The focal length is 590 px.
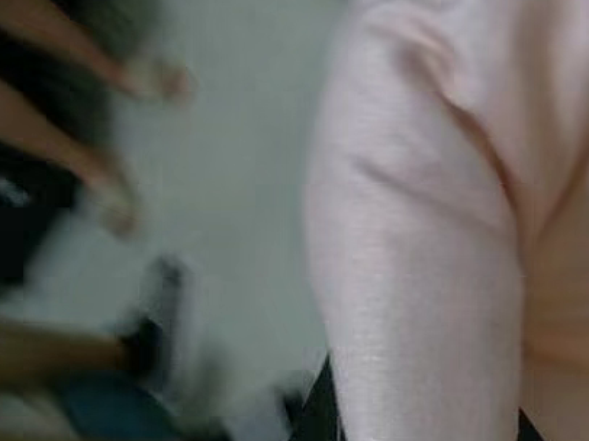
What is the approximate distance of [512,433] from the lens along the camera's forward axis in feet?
0.21

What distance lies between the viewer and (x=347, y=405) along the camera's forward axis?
0.07 meters

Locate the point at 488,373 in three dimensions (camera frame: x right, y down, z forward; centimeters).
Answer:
(2.1, 1.7, 6.2)

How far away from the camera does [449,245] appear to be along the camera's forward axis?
0.214 ft

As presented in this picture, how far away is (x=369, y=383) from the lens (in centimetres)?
6.4

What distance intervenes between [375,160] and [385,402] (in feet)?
0.10

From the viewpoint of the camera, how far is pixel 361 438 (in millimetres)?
63

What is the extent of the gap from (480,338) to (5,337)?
3.297 feet

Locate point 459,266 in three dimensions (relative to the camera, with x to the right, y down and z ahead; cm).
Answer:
(1.8, 0.5, 6.4)

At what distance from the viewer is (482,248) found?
0.217 ft

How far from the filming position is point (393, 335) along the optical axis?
63mm

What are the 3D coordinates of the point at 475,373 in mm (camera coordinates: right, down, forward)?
(20, 17, 62)

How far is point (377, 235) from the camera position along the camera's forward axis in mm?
68

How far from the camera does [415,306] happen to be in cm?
6.3
